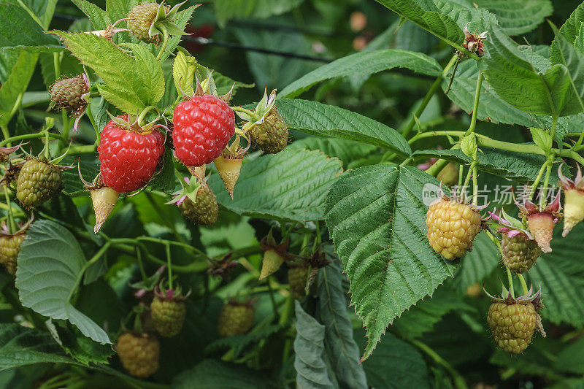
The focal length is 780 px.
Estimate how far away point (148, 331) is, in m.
0.355
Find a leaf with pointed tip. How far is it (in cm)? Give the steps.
Position in the image: (383, 242)
Opposite edges: (371, 352), (376, 165)
Apparent size = sqrt((376 - 371)^2 + (352 - 165)^2) = 187 px
Real size: about 6.4 cm
Depth = focal length * real size / apparent size = 780 * 6.4 / 187 = 26.7 cm
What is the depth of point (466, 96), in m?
0.328
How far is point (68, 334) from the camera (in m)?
0.310
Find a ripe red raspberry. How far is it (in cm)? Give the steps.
Position in the image: (128, 155)
Opposite edges: (114, 190), (138, 132)
Apparent size = sqrt((138 - 114)^2 + (190 - 132)^2) = 63 px
Real size: about 1.9 cm
Depth = focal length * real size / apparent size = 780 * 1.9 / 63 = 23.5 cm
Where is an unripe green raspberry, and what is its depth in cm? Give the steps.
Position in the image: (452, 227)
Opposite edges: (447, 199), (456, 257)
Apparent size = sqrt((456 - 447)^2 + (257 - 199)^2) = 59 px
Real size: about 1.9 cm
Depth = focal length * real size / apparent size = 780 * 1.9 / 59 = 25.1 cm
